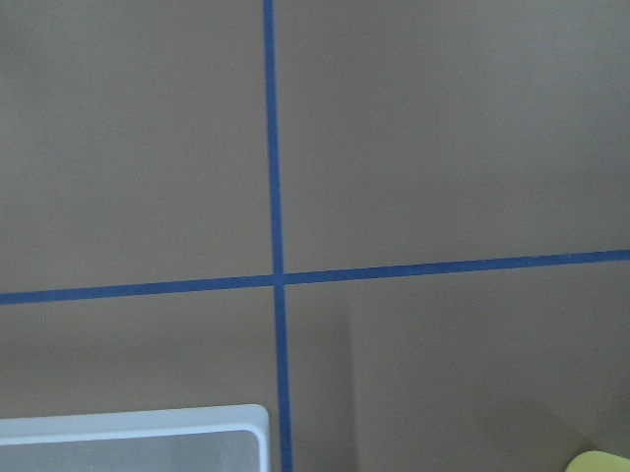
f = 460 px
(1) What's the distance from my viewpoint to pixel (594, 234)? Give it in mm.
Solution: Around 421 millimeters.
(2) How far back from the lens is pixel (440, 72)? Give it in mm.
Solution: Looks like 439 millimeters.
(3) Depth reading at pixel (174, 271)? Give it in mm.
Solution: Around 413 millimeters.
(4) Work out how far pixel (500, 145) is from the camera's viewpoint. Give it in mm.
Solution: Pixel (500, 145) sits about 430 millimeters away.
